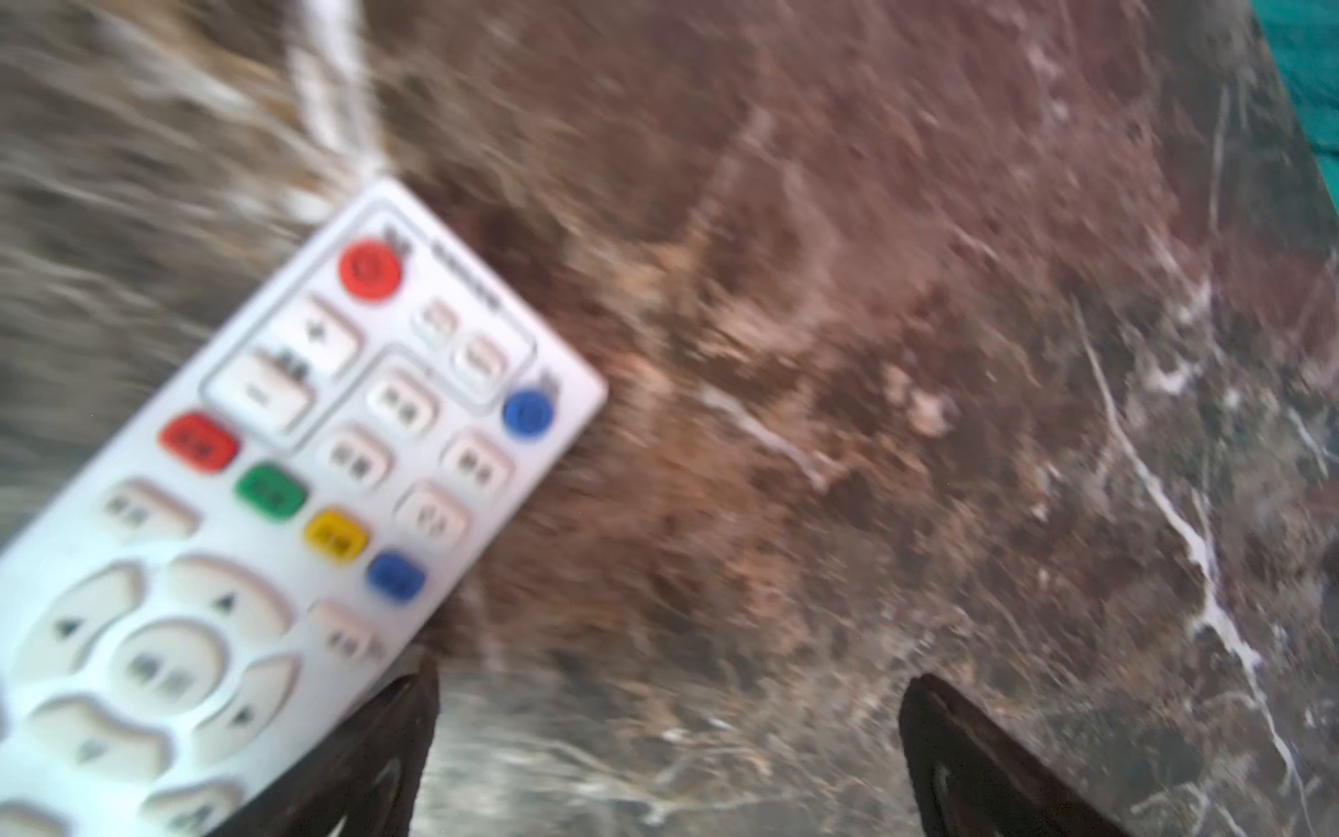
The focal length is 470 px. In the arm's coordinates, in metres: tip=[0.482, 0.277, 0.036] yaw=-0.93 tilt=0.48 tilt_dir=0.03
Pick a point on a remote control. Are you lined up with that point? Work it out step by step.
Remote control: pixel (239, 562)
Spot straight below the gripper: (636, 655)
Offset right in the picture ≈ -0.070 m
Offset up in the picture ≈ 0.031 m
Picture right, in the arm's axes = (cos(yaw), sin(yaw)) = (cos(-0.93), sin(-0.93)) = (0.598, -0.802)
Picture up, in the arm's axes = (-sin(yaw), cos(yaw)) = (0.802, 0.598)
Move = offset right × picture right + offset up × picture up = -0.070 × (0.598, -0.802) + 0.031 × (0.802, 0.598) = (-0.017, 0.075) m
Target = tip + move = (0.482, 0.277) + (-0.017, 0.075) = (0.465, 0.352) m
Length of the move = √((-0.017)² + 0.075²) = 0.077 m
Lined up (within 0.02 m)? 0.077 ≥ 0.02, so no
